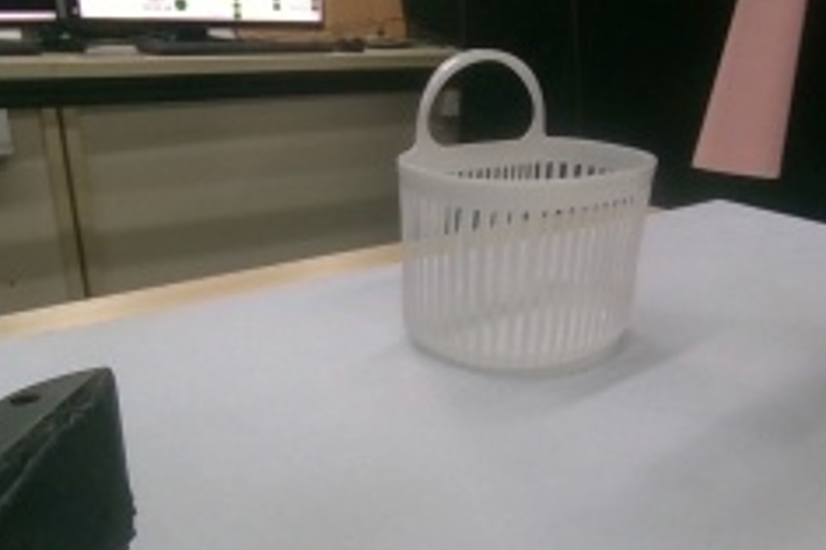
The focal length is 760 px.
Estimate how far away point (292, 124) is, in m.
1.577
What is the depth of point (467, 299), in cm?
35.4
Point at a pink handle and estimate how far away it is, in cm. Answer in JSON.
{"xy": [761, 47], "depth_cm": 27.1}
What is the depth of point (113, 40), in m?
1.658
